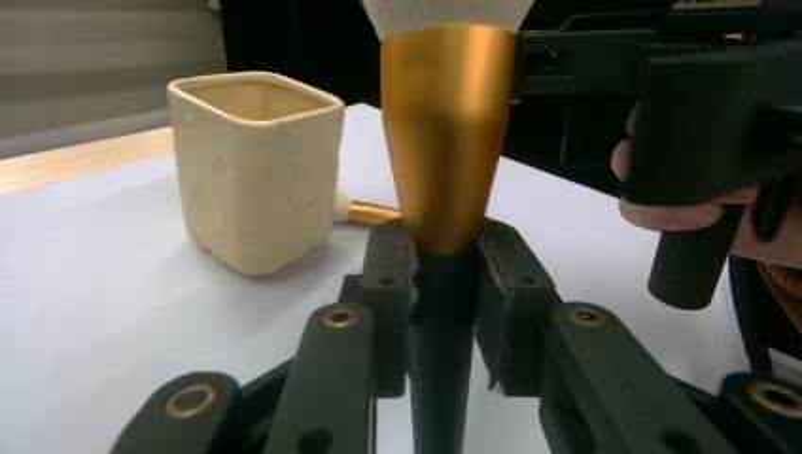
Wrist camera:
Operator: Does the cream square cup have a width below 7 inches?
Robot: Yes
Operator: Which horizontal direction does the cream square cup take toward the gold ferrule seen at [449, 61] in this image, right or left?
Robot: right
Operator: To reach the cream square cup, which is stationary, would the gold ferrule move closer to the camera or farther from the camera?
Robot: farther
